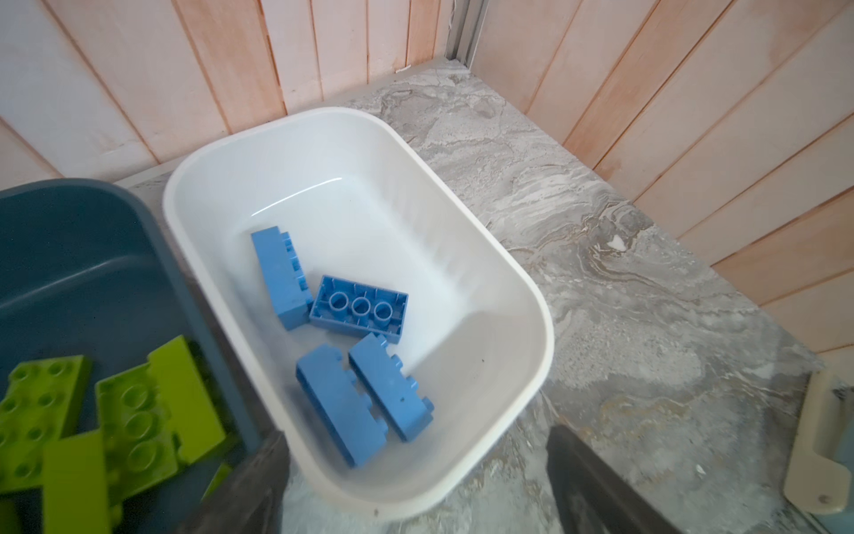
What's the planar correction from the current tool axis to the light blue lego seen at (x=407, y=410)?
7 mm left, then 56 mm down
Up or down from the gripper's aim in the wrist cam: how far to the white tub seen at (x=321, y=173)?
42 mm up
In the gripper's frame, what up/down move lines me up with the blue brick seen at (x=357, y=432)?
55 mm down
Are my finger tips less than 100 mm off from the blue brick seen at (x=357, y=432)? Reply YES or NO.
YES
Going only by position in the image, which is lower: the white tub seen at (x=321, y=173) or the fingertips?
the fingertips
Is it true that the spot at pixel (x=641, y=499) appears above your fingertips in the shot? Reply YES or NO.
NO
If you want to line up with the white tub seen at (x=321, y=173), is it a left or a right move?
left
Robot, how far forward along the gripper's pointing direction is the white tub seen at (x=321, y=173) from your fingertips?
209 mm
